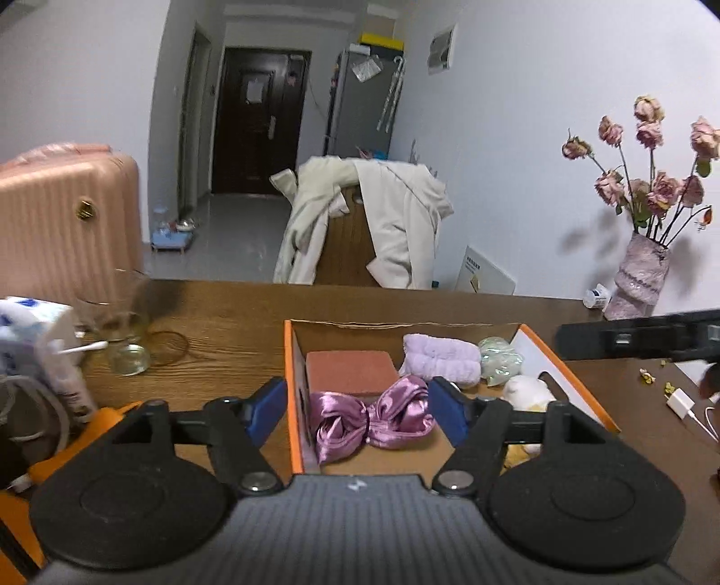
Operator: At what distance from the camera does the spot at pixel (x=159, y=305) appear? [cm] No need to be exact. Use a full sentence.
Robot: The distance from the camera to the spot at pixel (x=159, y=305) is 47 centimetres.
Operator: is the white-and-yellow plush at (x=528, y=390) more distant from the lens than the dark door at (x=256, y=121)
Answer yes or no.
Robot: No.
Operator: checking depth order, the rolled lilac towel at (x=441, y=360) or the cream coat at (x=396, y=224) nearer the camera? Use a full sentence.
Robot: Out of the rolled lilac towel at (x=441, y=360) and the cream coat at (x=396, y=224), closest to the camera is the rolled lilac towel.
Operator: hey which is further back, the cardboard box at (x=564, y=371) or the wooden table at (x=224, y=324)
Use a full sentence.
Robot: From the camera's viewpoint, the farther of the cardboard box at (x=564, y=371) and the wooden table at (x=224, y=324) is the wooden table.
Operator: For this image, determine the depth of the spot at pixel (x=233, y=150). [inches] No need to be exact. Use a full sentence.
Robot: Looking through the camera, the spot at pixel (x=233, y=150) is about 156 inches away.
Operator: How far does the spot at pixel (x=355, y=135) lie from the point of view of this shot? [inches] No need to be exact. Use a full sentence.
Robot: The spot at pixel (x=355, y=135) sits 106 inches from the camera.
